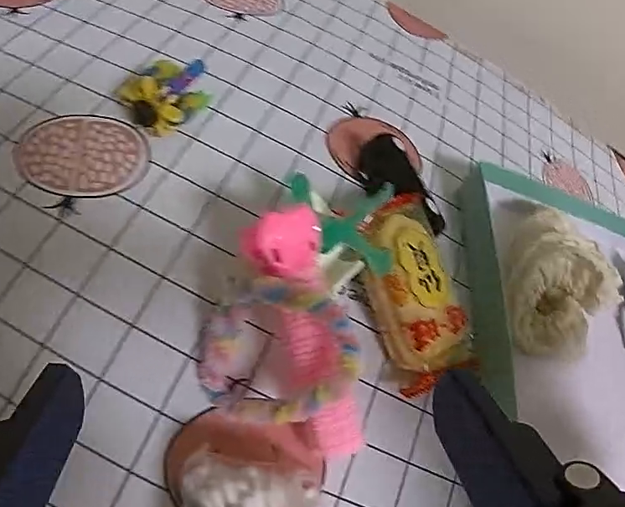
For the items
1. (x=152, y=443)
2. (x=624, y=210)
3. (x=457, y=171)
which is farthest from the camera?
(x=624, y=210)

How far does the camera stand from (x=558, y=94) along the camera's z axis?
1.666 ft

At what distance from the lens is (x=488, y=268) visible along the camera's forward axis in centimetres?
28.6

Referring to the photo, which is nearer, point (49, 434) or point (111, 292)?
point (49, 434)

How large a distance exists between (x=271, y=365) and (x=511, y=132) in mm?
308

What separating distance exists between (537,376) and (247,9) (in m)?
0.334

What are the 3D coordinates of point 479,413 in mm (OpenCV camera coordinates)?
(34, 32, 95)

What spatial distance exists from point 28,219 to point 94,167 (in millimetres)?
46

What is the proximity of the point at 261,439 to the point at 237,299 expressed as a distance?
0.063 metres

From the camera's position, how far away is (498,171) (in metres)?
0.324

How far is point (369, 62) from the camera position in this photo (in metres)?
0.387

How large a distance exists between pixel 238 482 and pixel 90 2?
1.078ft

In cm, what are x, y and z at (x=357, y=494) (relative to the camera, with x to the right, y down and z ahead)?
(2.2, 10.8, 21.4)

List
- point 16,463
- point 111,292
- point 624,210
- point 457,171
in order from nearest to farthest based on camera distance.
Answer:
point 16,463
point 111,292
point 457,171
point 624,210

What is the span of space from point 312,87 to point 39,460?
311mm

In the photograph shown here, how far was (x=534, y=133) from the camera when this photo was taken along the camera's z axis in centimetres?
43.0

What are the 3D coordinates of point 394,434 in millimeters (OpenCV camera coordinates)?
(41, 87, 236)

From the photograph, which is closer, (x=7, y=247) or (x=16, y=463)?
(x=16, y=463)

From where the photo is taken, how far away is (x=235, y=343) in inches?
8.87

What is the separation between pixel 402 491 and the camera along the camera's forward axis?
0.222 meters

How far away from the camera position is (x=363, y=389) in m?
0.242

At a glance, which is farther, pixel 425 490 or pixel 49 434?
pixel 425 490

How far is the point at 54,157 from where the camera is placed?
242mm
